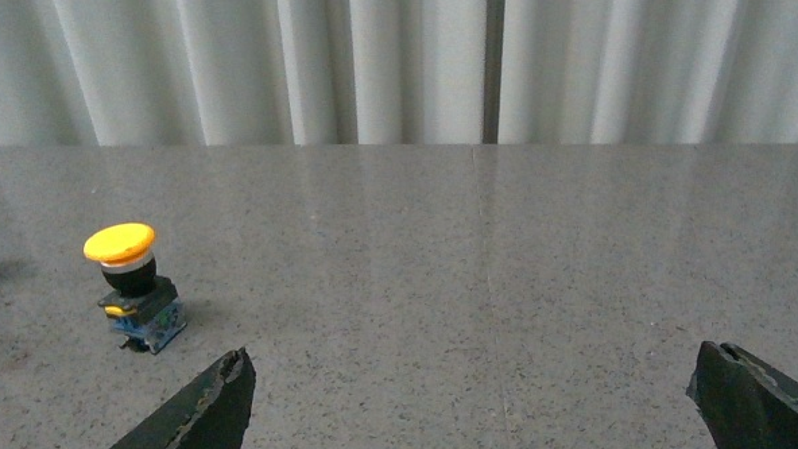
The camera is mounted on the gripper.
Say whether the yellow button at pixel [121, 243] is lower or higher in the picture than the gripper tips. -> higher
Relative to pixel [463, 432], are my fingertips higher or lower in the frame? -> higher
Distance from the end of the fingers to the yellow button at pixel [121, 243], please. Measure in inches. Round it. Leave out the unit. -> 11
